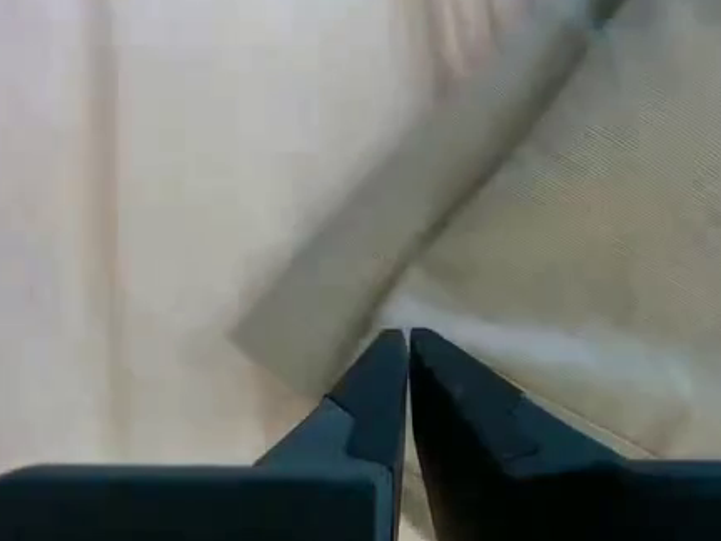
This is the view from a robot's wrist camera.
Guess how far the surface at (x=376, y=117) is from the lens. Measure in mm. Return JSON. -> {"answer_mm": 147}
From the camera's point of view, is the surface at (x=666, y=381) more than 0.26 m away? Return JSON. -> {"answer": false}
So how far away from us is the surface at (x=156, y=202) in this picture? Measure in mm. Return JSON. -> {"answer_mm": 149}
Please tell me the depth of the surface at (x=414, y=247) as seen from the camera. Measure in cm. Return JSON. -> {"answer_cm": 14.5}
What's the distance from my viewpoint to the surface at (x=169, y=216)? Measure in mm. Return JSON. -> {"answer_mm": 149}
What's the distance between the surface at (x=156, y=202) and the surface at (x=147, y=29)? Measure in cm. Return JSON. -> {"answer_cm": 4.9}
